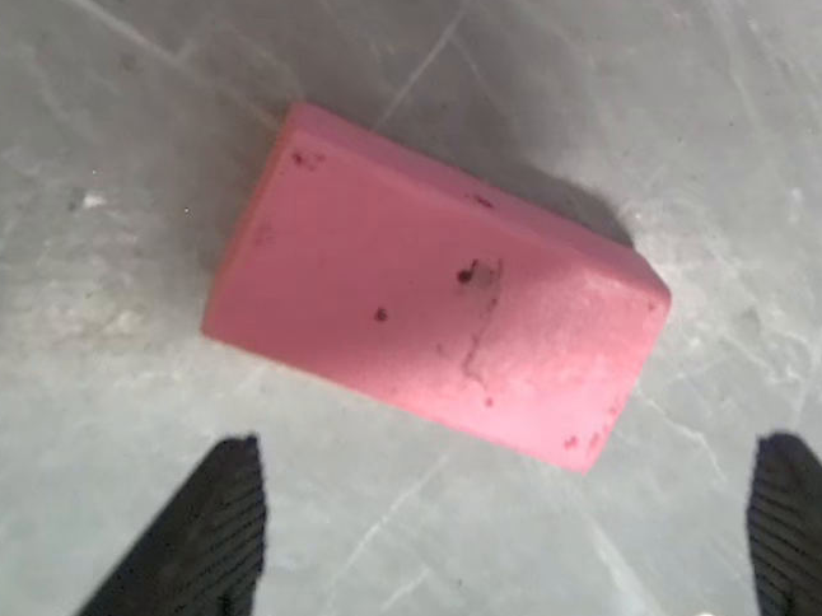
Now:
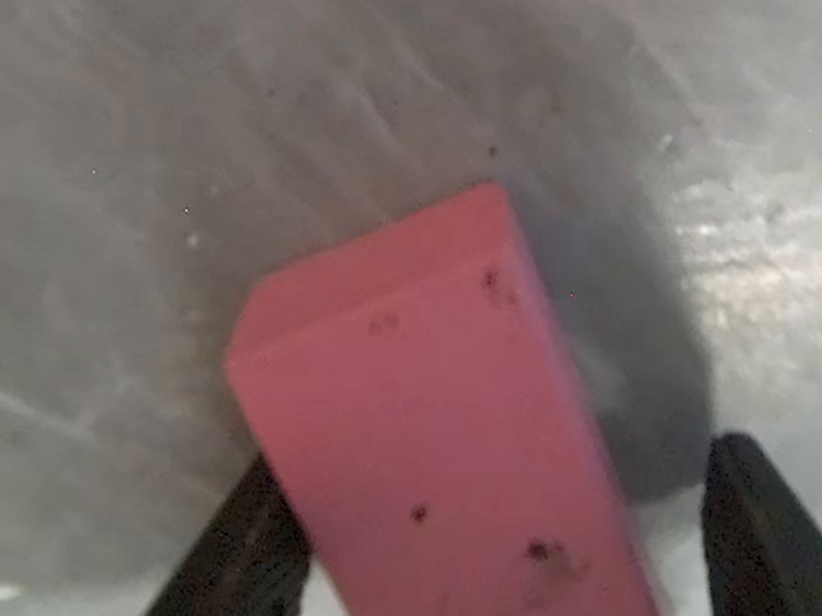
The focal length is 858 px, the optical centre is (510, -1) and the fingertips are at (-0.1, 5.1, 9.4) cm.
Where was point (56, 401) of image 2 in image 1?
[165, 34]
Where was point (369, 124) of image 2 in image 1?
out of view
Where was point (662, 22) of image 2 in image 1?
out of view
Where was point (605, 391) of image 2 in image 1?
[582, 70]
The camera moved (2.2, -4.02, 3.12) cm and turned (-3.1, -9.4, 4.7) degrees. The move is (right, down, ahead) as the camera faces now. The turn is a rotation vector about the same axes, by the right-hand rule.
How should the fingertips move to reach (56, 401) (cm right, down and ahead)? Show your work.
Same point in image 1: (165, 34)
Lens distortion: small
With the camera's turn undone = (165, 34) rotated by (3.1, 9.4, -4.7) degrees = (322, 8)
Disparity in y = 8 − 401 = -393 px
Pixels from centre = 8 − (-1) = 9 px
Depth = (focal length × move down − pixels from centre × move ahead) ÷ disparity = (858 × (-4.02) − 9 × 3.12) ÷ (-393) = (-3449.16 − 28.08) ÷ (-393) = -3477.24 ÷ (-393) = 8.8 cm
Right of the camera ≈ -4.7 cm
Down from the camera ≈ 3.9 cm
From the fingertips = (right, down, depth) − fingertips = (-4.7, 3.9, 8.8) − (-0.1, 5.1, 9.4) = (-4.6, -1.2, -0.6) cm
Between the fingers? maybe
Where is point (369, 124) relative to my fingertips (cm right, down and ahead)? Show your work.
Same point in image 1: out of view, so can't triangulate
Estimated depth ≈ 8.9 cm
Right of the camera = (x − centre x) × depth ÷ focal length = (369 − 510) × 8.9 ÷ 858 = -1.5 cm
Down from the camera = (y − centre y) × depth ÷ focal length = (124 − (-1)) × 8.9 ÷ 858 = 1.3 cm
From the fingertips = (right, down, depth) − fingertips = (-1.5, 1.3, 8.9) − (-0.1, 5.1, 9.4) = (-1.4, -3.8, -0.5) cm
Between the fingers? no
